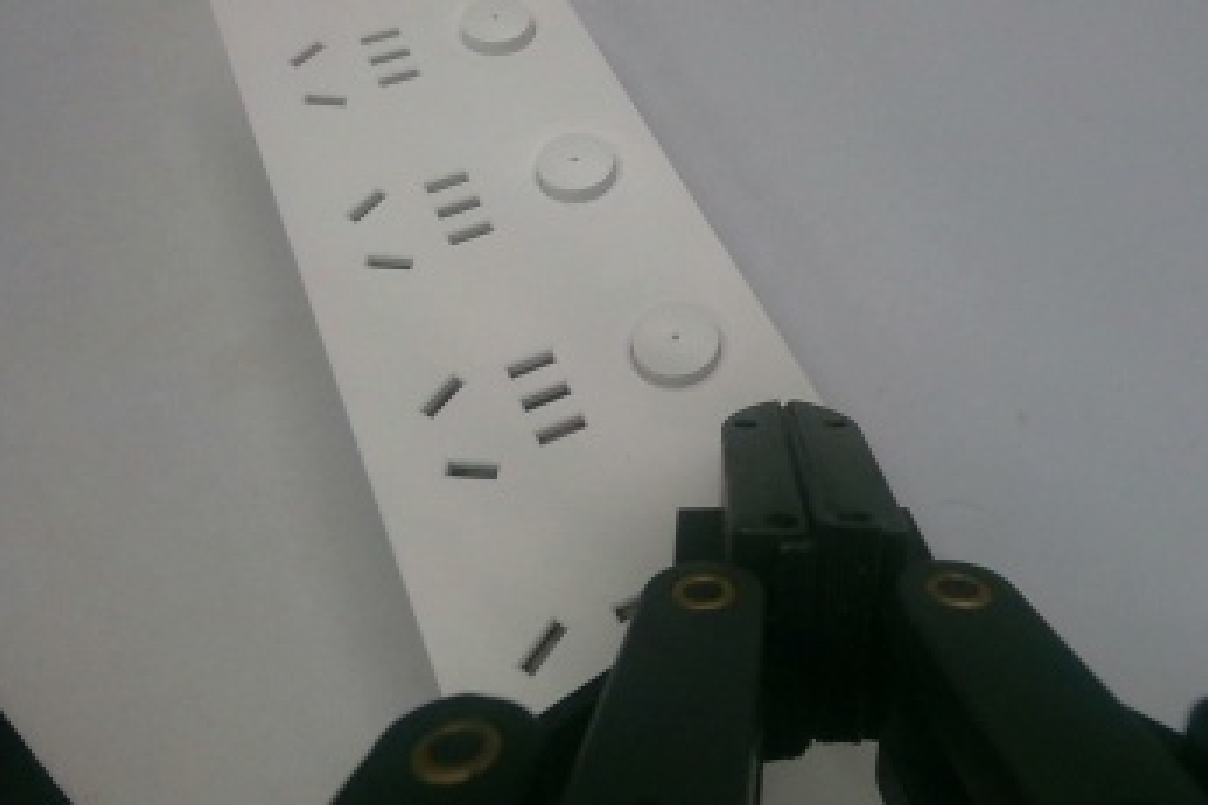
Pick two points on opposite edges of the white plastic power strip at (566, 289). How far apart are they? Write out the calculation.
Real size ≈ 6.7 cm
Edges: (332, 369), (717, 239)
Apparent size = √((717 − 332)² + (369 − 239)²) = 406 px
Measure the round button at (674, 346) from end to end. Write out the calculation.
Real size ≈ 1.4 cm
Edges: (632, 346), (719, 346)
Apparent size = 719 − 632 = 87 px
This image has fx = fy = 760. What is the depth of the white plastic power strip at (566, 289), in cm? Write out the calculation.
Depth = focal length × real size / apparent size = 760 × 6.7 / 406 = 12.5 cm
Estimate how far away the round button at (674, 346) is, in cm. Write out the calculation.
Depth = focal length × real size / apparent size = 760 × 1.4 / 87 = 12.2 cm
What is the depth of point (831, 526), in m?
0.071
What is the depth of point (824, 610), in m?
0.072
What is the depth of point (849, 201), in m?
0.180
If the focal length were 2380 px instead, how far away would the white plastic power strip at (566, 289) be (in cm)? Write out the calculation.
Depth = focal length × real size / apparent size = 2380 × 6.7 / 406 = 39.3 cm
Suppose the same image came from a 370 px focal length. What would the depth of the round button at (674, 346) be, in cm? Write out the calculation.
Depth = focal length × real size / apparent size = 370 × 1.4 / 87 = 6.0 cm
